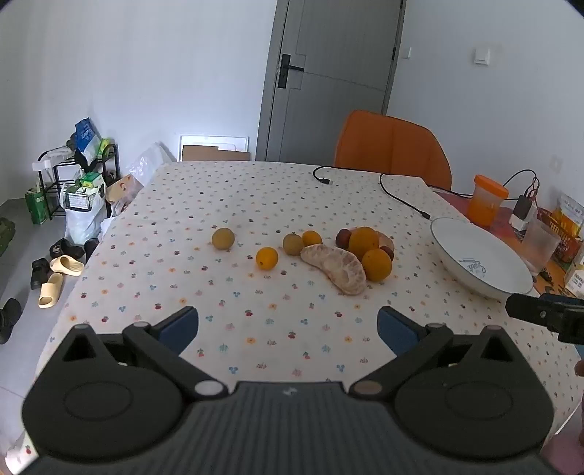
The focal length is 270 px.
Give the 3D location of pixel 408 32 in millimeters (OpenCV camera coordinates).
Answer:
(833, -1484, 1338)

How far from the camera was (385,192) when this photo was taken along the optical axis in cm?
59.3

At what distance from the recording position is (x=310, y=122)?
1755mm

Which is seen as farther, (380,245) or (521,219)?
(521,219)

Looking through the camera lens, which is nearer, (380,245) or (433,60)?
(380,245)

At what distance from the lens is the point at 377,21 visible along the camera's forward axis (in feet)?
4.485

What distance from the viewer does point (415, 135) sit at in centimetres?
89.4

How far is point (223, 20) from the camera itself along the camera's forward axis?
125.1 centimetres

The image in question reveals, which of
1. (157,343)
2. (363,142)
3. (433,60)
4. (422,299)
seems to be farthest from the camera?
(433,60)

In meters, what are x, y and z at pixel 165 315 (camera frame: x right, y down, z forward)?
(-0.120, 0.068, 0.236)

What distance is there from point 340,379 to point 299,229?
0.242 meters

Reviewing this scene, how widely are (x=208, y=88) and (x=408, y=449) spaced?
6.208 feet

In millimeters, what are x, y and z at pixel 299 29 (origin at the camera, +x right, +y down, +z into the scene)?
(59, -1393, 1362)

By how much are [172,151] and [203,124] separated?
28.9cm

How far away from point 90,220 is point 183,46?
1.248 m

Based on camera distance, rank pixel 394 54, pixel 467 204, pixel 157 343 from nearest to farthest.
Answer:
pixel 157 343 < pixel 467 204 < pixel 394 54

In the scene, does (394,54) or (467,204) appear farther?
(394,54)

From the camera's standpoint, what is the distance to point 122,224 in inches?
13.63

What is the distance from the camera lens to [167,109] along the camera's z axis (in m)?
1.522

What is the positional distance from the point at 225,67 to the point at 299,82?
501 millimetres

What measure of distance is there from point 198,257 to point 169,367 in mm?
263

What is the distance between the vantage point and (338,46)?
4.806 ft

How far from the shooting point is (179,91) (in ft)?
4.830
